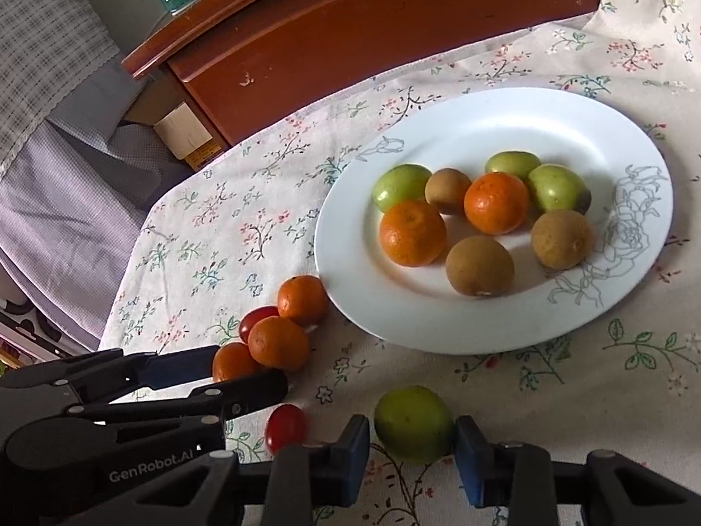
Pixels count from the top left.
Is the width of the orange located at (412, 227) under 7 centimetres?

Yes.

To get the green tomato located at (406, 181) to the white plate located at (412, 307), which way does it have to go in the frame: down or up?

Down.

Which way in the image, up or down, should the robot move the white plate located at (412, 307) to put it at the orange located at (412, 227)?

Up.

